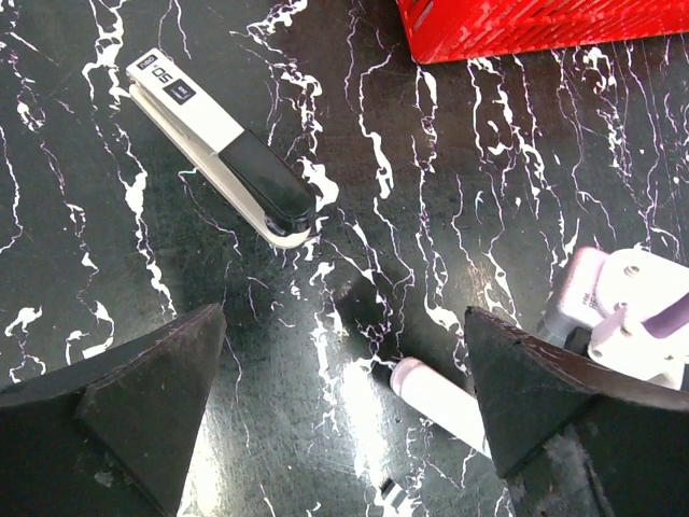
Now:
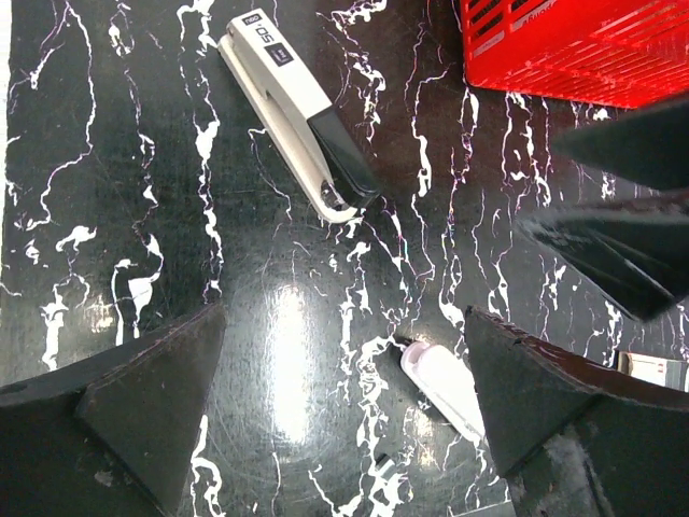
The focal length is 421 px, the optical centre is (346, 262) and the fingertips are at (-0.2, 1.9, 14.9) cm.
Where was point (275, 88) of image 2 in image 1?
[185, 128]
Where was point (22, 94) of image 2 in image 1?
out of view
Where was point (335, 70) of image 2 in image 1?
[262, 87]
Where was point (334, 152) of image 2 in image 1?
[251, 182]
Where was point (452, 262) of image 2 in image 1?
[434, 261]
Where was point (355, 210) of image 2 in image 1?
[308, 230]
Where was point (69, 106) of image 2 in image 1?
out of view
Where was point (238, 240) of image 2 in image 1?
[188, 288]
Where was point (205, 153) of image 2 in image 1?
[137, 207]
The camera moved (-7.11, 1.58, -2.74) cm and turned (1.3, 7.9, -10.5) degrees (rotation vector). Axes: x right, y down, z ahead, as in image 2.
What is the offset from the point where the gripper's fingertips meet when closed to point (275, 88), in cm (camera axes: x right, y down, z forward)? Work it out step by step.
Match in image 1: (185, 128)
Lens distortion: small
Without the rotation = (185, 128) rotated by (-1.3, -7.9, 10.5) degrees = (145, 97)
Disparity in x = 145 - 275 = -130 px
Pixels from centre = 145 - 346 = -201 px
Depth = (focal length * move right - pixels from centre * move ahead) / disparity = (421 * (-7.11) - (-201) * (-2.74)) / (-130) = (-2993.31 - 550.74) / (-130) = -3544.05 / (-130) = 27.3 cm
Right of the camera = (x - centre x) * depth / focal length = (275 - 346) * 27.3 / 421 = -4.6 cm
Down from the camera = (y - centre y) * depth / focal length = (88 - 262) * 27.3 / 421 = -11.3 cm
Offset = (right, down, depth) - fingertips = (-4.6, -11.3, 27.3) - (-0.2, 1.9, 14.9) = (-4.4, -13.2, 12.4) cm
Between the fingers? no
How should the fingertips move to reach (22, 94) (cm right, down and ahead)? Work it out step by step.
Match in image 1: out of view, so can't triangulate
Estimated depth ~ 24.4 cm
Right of the camera ~ -19.0 cm
Down from the camera ~ -9.9 cm
Offset = (right, down, depth) - fingertips = (-19.0, -9.9, 24.4) - (-0.2, 1.9, 14.9) = (-18.8, -11.8, 9.5) cm
Between the fingers? no
